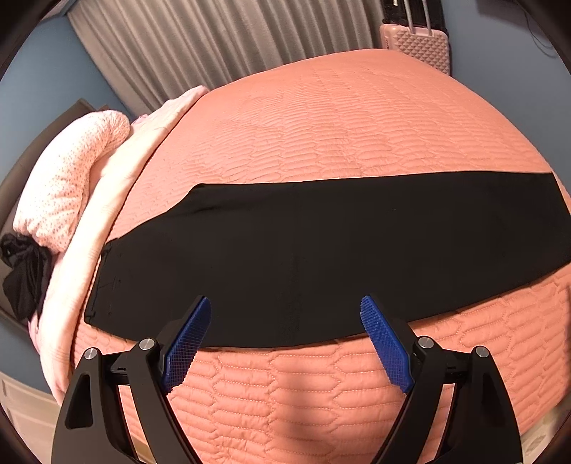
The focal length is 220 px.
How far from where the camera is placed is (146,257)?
0.335 m

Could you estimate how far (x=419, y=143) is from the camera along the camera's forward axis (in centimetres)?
30.8

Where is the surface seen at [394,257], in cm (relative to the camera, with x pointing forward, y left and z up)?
(21.7, -11.6, -1.8)

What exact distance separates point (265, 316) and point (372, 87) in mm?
622

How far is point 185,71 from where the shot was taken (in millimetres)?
1234

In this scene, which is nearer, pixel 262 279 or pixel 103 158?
pixel 262 279

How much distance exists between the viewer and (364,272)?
0.219 m

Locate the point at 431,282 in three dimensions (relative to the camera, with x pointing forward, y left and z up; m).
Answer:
(0.188, -0.148, -0.043)

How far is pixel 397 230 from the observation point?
23.2cm

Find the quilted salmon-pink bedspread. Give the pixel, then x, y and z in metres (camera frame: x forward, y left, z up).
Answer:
(339,125), at (0.401, -0.109, 0.233)

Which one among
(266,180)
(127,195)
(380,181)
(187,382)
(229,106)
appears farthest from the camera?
(229,106)

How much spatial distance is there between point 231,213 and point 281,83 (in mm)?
659

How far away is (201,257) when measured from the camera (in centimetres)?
29.8

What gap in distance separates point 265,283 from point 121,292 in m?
0.279

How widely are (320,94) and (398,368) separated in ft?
2.120

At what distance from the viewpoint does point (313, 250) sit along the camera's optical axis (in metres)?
0.251

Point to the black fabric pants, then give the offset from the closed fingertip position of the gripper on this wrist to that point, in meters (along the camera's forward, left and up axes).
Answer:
[321,257], offset (0.113, -0.040, 0.015)

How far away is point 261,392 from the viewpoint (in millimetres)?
187
